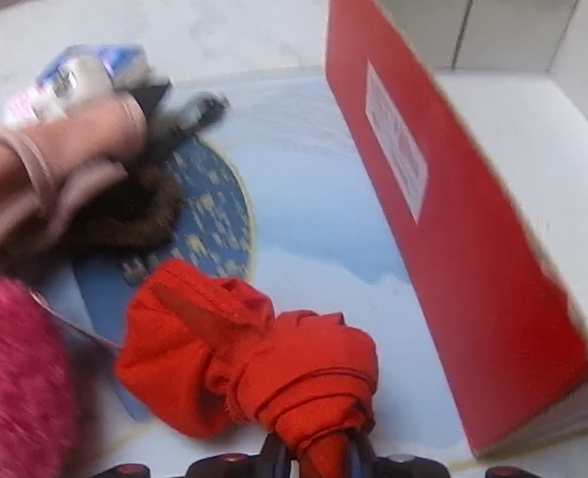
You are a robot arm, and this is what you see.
The distance between the lens and the white table at (217,17) is 41cm.
The straight-line distance between the white table at (217,17) and the red shoebox at (428,208) is 32cm.
A string stretched from the spot at (46,88) to the pink garment at (11,184) would measure 16cm.
